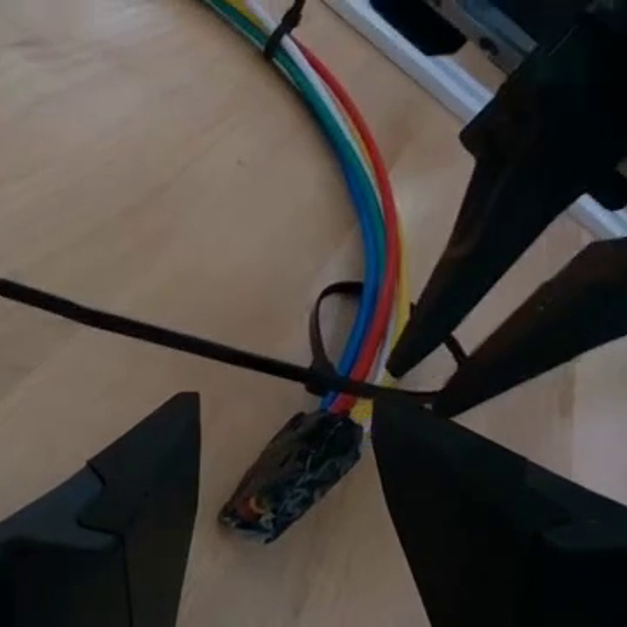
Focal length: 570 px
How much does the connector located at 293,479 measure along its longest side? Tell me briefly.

Looks like 4.2 centimeters.

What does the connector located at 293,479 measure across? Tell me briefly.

1.9 centimeters, roughly.

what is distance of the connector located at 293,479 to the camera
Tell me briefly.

13.4 centimeters from the camera.

